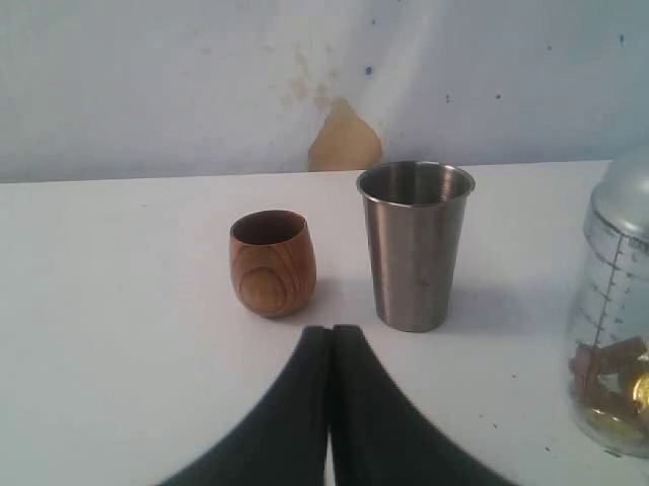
### Please tell me the depth of the spot at pixel (x=85, y=257) as seen from the camera.
It's roughly 20.6 in from the lens.

### What is the distance between the camera and the wooden cup at (x=271, y=261)?
15.0 in.

### What is the distance between the spot at pixel (x=122, y=171) and the wooden cup at (x=271, y=261), measured point to point?
approx 17.7 in

### How far into the scene is the steel tumbler at (x=415, y=244), counting from the camera?
Approximately 13.9 in.

### What's the camera's distance to the spot at pixel (x=490, y=293)?
Looks like 17.2 in.

### What is the depth value of the spot at pixel (x=555, y=459)?
Roughly 11.4 in from the viewpoint.

### Tell me which of the spot at pixel (x=405, y=320) and the spot at pixel (x=122, y=171) is more distant from the lens.
It's the spot at pixel (x=122, y=171).

### Find the depth of the spot at pixel (x=358, y=235).
I'd estimate 21.4 in.

